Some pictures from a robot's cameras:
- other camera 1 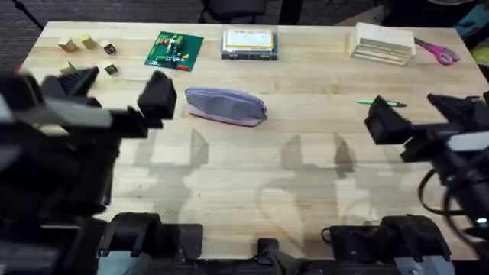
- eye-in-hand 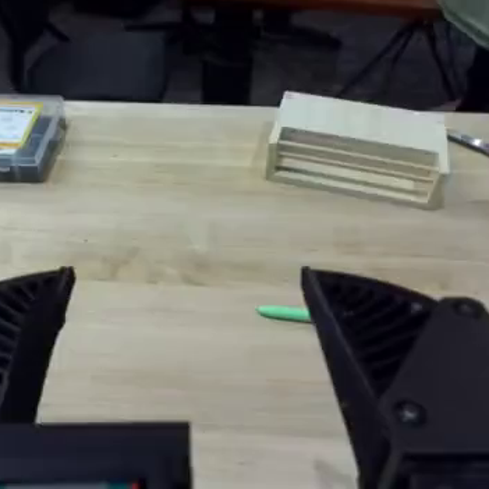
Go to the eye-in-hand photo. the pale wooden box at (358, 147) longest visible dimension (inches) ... 7
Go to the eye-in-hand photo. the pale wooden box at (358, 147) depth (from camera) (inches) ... 22
